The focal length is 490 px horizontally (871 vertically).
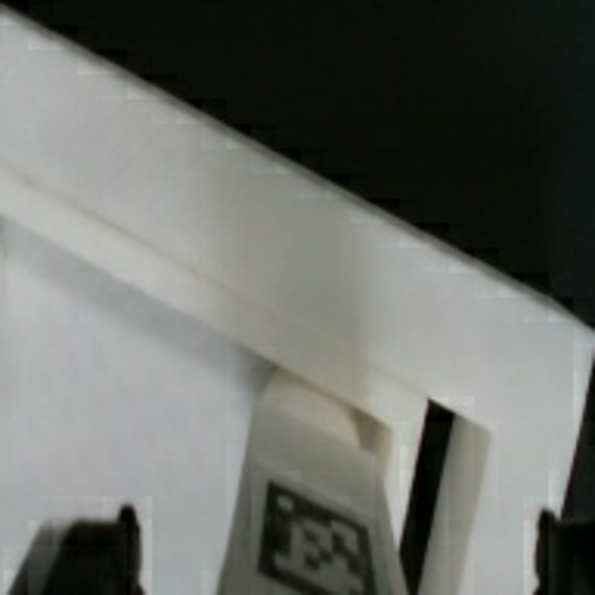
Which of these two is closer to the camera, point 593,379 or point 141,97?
point 141,97

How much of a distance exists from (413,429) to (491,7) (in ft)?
0.23

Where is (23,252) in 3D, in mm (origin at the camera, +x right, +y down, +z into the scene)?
(-84, -8, 152)

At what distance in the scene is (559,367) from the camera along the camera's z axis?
0.12 meters

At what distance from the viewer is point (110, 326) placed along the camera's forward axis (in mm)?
152

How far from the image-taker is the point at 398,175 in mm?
140

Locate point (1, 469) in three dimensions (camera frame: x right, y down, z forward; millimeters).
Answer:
(-95, 31, 160)

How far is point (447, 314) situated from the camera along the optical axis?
0.385 ft

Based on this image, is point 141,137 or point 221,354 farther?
point 221,354

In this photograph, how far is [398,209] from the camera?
141 millimetres

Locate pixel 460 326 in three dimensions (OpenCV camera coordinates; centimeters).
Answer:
(3.9, 0.4, 11.7)

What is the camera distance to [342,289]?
0.12 metres

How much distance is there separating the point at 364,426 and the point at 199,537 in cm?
6.2

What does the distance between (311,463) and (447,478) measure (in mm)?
53

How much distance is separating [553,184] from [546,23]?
0.03 m

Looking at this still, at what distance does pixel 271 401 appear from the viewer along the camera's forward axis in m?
0.12

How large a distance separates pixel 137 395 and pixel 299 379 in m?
0.06

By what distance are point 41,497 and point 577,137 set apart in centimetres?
17.3

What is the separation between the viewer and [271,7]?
0.14 metres

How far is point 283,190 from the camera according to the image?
0.12 m
